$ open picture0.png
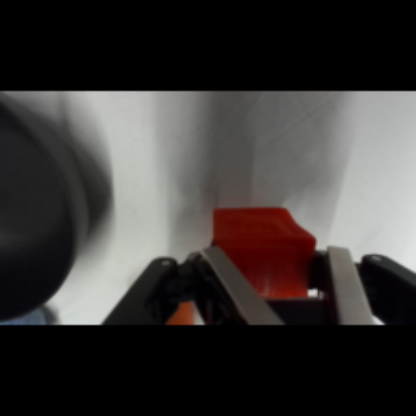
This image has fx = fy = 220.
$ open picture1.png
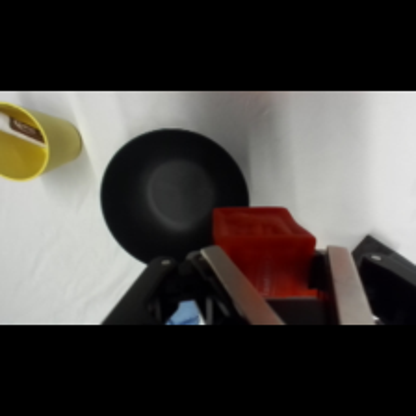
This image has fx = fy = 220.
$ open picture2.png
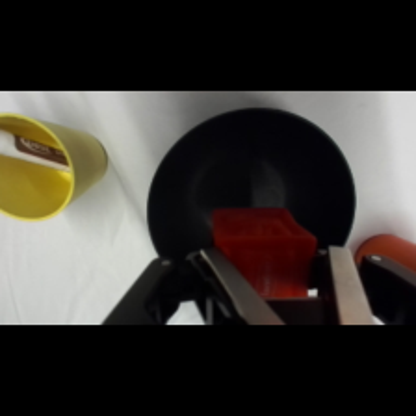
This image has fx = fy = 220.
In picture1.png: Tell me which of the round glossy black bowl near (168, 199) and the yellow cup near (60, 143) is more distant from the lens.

the round glossy black bowl

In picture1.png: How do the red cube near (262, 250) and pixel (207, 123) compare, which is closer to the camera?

the red cube near (262, 250)

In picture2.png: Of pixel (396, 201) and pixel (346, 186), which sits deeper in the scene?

pixel (396, 201)

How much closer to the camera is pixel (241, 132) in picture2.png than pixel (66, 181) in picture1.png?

12 cm

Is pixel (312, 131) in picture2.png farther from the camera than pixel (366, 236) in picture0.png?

no

